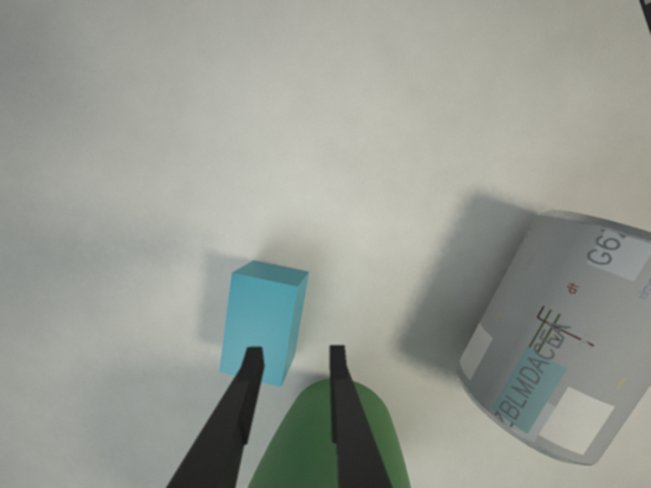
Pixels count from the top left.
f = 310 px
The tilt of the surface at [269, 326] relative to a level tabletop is 0 deg.
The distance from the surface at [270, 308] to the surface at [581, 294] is 15.6 centimetres.
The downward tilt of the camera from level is 78 deg.
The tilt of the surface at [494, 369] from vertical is 28 deg.
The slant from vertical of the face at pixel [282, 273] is 0 deg.
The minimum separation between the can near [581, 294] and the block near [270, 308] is 10.1 centimetres.
